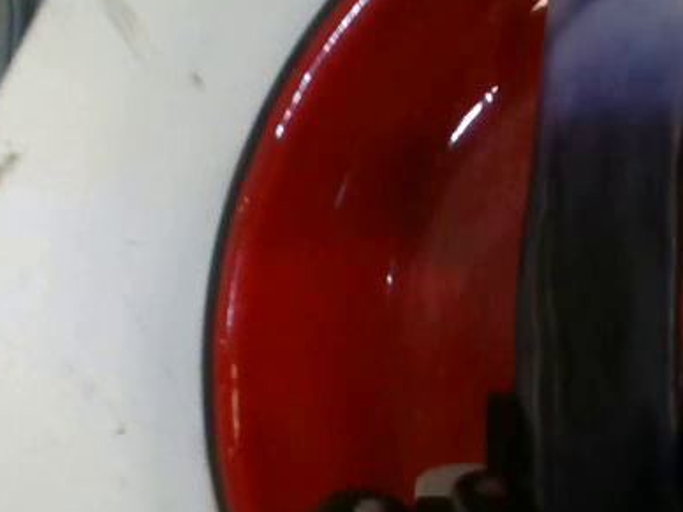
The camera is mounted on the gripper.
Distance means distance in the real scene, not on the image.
<question>Can you measure the spot at pixel column 631, row 67 to the spot at pixel column 190, row 396?</question>
<answer>Roughly 14.5cm.</answer>
<question>Can you measure the spot at pixel column 411, row 208 to the spot at pixel column 287, row 115?</question>
<answer>Roughly 3.9cm.</answer>
<question>Can you measure the spot at pixel column 229, row 342 to the spot at pixel column 483, row 358?</question>
<answer>Roughly 5.9cm.</answer>
